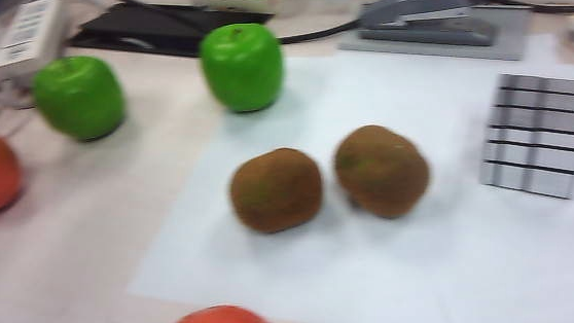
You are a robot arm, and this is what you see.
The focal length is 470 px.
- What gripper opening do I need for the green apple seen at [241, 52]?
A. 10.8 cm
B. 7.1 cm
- B
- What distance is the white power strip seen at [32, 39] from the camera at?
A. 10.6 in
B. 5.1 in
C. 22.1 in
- C
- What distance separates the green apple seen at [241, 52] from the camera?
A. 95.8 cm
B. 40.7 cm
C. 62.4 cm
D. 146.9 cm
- B
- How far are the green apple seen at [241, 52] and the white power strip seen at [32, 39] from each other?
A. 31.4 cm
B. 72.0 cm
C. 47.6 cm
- A
